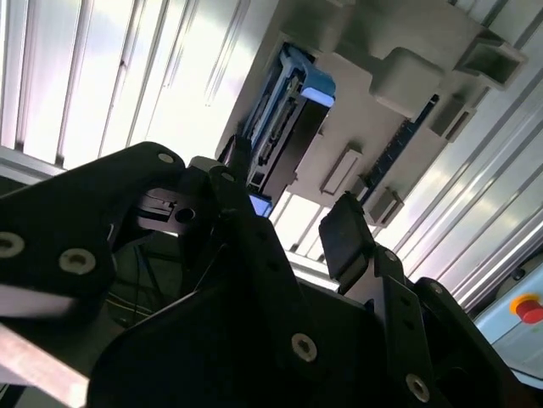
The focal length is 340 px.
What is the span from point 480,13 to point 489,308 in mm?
350

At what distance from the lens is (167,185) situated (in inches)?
3.87

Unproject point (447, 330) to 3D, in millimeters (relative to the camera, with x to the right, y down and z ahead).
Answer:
(55, 40, 103)

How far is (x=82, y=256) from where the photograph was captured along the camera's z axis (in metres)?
0.063

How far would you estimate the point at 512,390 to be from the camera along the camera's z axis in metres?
0.085

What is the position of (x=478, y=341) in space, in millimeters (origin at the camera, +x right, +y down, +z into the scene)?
(61, 40, 97)

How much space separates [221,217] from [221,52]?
25.4cm

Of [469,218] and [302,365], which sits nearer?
[302,365]

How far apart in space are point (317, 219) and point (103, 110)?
257 mm

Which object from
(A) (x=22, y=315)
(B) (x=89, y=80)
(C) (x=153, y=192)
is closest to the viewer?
(A) (x=22, y=315)

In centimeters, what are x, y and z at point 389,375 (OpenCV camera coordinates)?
(2.4, 3.5, 6.8)

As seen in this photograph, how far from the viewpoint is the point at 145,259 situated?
1302 millimetres

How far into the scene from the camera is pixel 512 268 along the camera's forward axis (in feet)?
1.451

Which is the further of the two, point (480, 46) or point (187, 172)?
point (480, 46)

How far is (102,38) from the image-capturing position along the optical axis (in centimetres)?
29.6

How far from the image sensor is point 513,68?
27.5 centimetres

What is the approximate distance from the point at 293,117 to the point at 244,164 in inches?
2.31

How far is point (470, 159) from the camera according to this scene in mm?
363

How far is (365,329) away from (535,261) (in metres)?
0.446

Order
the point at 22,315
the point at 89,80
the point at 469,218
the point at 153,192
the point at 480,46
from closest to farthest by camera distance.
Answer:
the point at 22,315 < the point at 153,192 < the point at 480,46 < the point at 89,80 < the point at 469,218

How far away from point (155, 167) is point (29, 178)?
1.143 ft

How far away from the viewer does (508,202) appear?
39.3 cm

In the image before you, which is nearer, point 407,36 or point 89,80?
point 407,36
